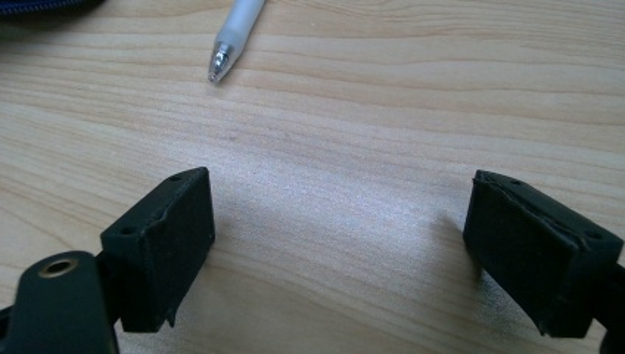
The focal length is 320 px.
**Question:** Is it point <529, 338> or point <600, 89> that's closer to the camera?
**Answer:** point <529, 338>

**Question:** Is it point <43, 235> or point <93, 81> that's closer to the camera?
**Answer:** point <43, 235>

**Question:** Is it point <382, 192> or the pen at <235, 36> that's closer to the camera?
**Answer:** point <382, 192>

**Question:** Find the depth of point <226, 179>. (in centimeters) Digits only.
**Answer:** 11

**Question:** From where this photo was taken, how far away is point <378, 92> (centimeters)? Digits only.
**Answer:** 13

